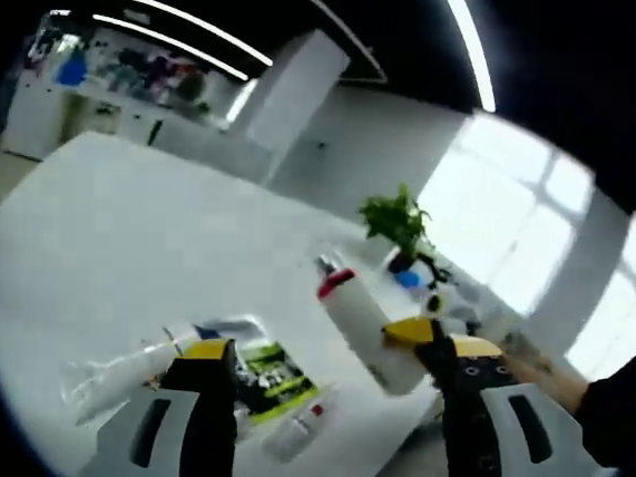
Does the spot at pixel column 408, row 126 appear deeper in the image than the spot at pixel column 173, row 191? Yes or no? -> Yes
What depth would a depth sensor at the camera report for the spot at pixel column 272, row 86, in m? Leave out the unit. -> 2.22
how far is it the spot at pixel column 312, row 297 to the spot at pixel column 272, row 86
[m] Leave out the unit. -> 2.56
Where along the depth axis is the spot at pixel column 260, row 235, counting from the camera, in m? Leave out the unit. -> 0.65
